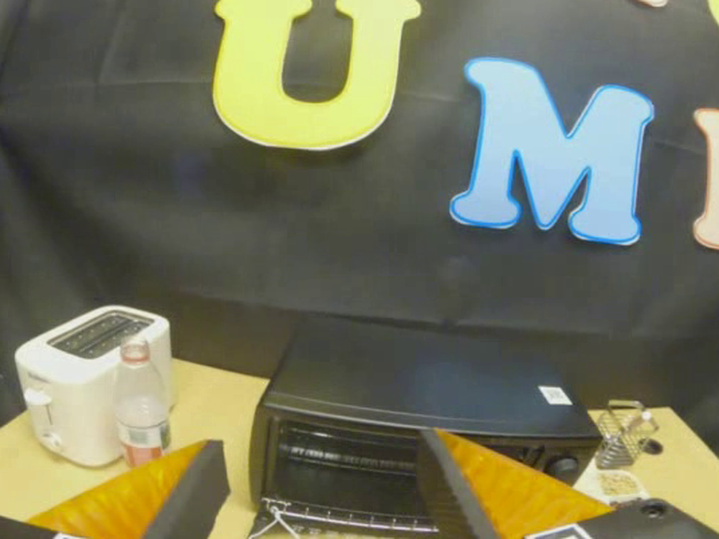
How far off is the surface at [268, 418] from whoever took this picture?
37.7 centimetres
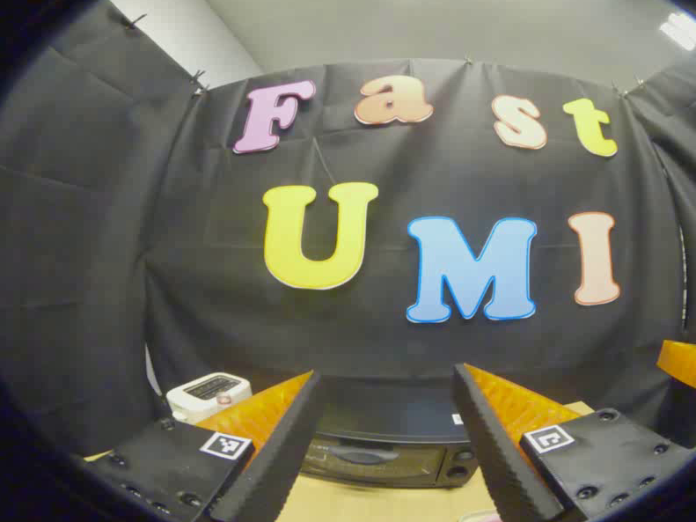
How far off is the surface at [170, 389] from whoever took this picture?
87.2 centimetres
